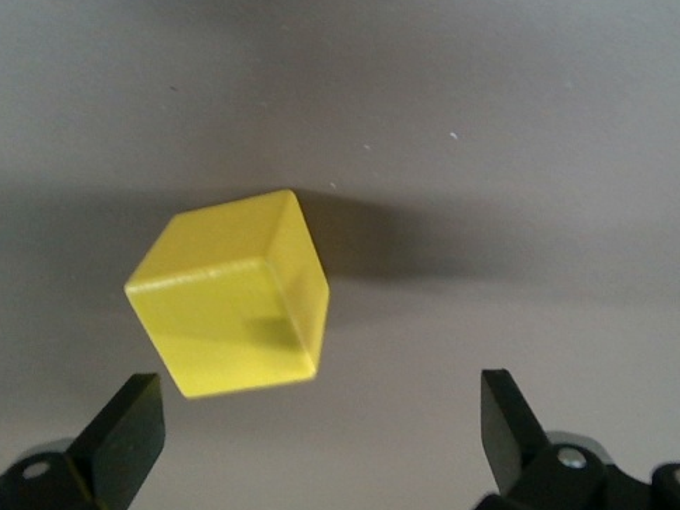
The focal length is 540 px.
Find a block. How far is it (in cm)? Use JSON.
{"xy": [229, 294], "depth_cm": 17.3}
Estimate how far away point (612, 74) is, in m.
0.183
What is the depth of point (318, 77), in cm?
19.0
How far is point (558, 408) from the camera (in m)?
0.247
